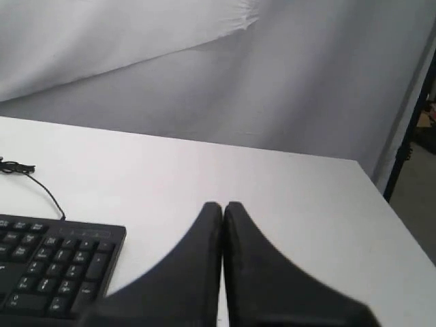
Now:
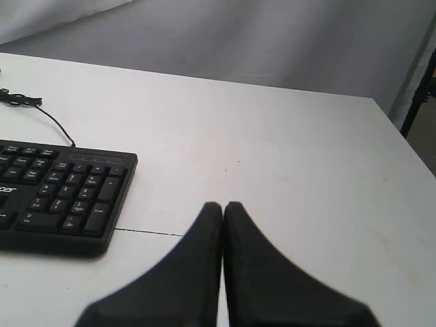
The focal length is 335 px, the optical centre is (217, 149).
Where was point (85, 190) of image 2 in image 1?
[73, 268]
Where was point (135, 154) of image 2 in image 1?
[124, 227]
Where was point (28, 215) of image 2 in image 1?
[15, 297]
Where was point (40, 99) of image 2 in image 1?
[33, 167]
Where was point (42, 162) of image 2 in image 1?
[32, 237]
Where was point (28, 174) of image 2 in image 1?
[17, 251]
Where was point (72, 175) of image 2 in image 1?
[61, 251]
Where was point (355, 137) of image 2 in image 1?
[340, 202]
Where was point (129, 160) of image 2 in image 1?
[118, 233]
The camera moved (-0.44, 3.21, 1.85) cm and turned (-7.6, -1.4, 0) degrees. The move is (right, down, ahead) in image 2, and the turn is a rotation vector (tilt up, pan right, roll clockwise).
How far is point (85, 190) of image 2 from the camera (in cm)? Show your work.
Same point in image 1: (73, 268)
Lens distortion: small
With the camera's turn undone = (73, 268) rotated by (7.6, 1.4, 0) degrees = (88, 219)
Parallax in y = 219 - 190 = 29 px
Pixels from centre = 219 - 149 = 70 px
Depth = (focal length * move down - pixels from centre * move ahead) / parallax = (335 * 3.21 - 70 * 1.85) / 29 = (1075.35 - 129.5) / 29 = 945.85 / 29 = 32.6 cm
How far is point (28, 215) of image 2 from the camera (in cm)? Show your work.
Same point in image 1: (15, 297)
Lens distortion: small
With the camera's turn undone = (15, 297) rotated by (7.6, 1.4, 0) degrees = (35, 245)
Parallax in y = 245 - 215 = 30 px
Pixels from centre = 245 - 149 = 96 px
Depth = (focal length * move down - pixels from centre * move ahead) / parallax = (335 * 3.21 - 96 * 1.85) / 30 = (1075.35 - 177.6) / 30 = 897.75 / 30 = 29.9 cm
